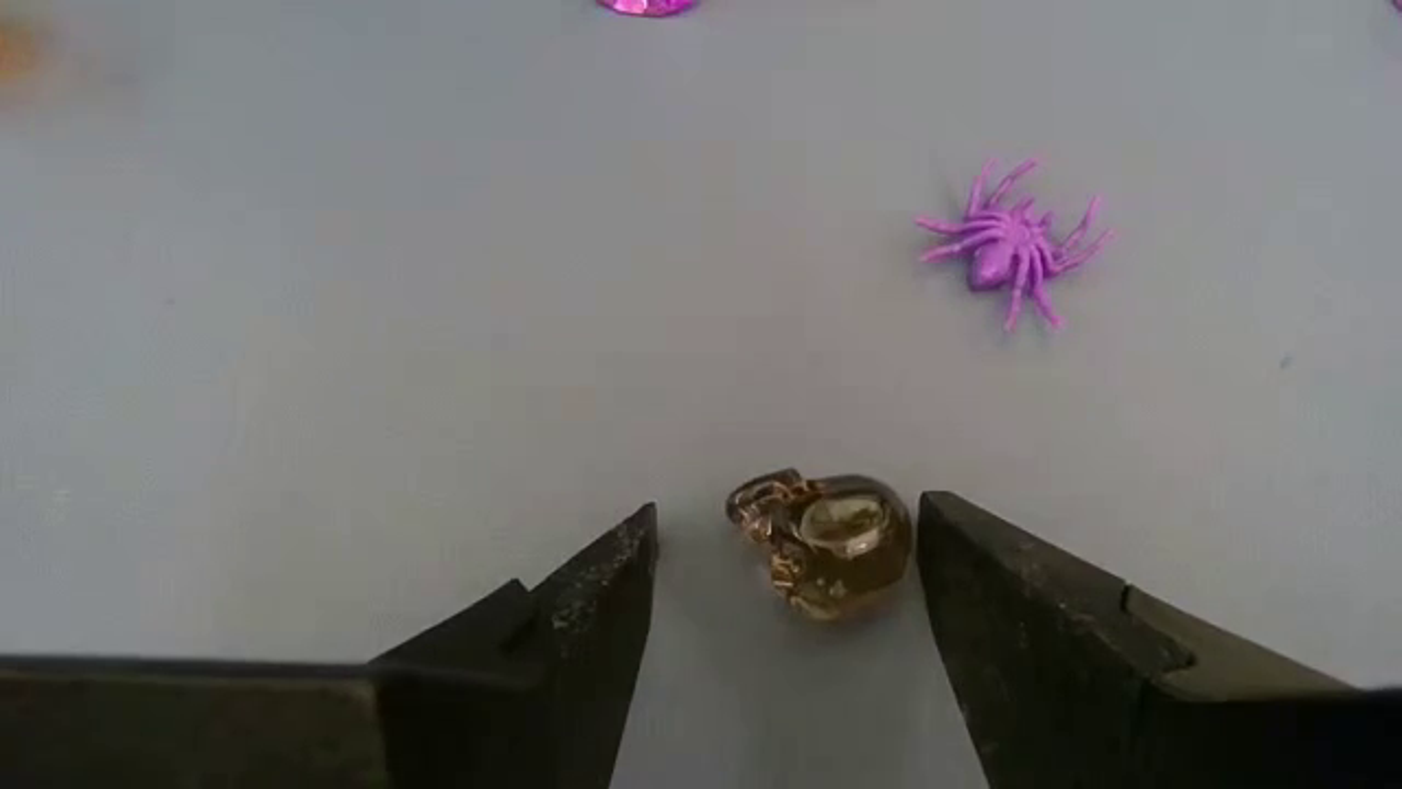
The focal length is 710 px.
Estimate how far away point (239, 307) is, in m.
0.108
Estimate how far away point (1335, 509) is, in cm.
10.5
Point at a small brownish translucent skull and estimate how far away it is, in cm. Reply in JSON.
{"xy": [829, 524], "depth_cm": 9.7}
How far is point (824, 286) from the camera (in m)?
0.113
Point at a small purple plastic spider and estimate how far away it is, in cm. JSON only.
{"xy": [1019, 259], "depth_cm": 11.4}
